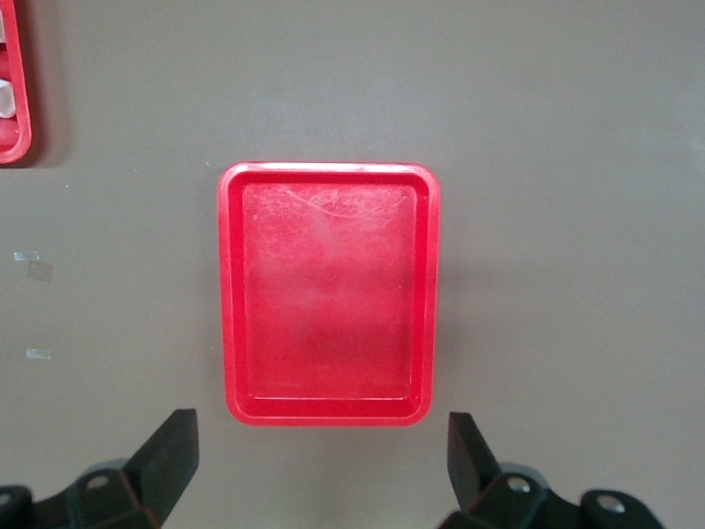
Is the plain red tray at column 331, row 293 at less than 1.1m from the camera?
yes

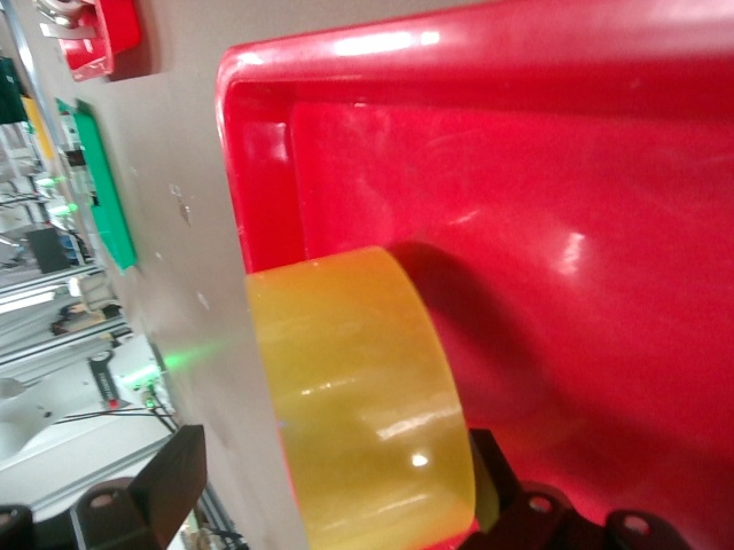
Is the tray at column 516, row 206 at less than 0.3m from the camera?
yes

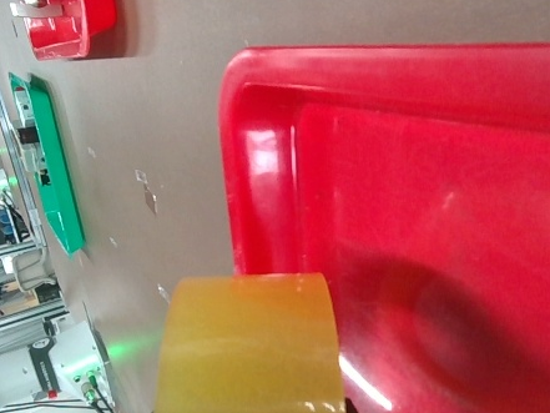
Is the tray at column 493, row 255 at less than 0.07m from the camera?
no

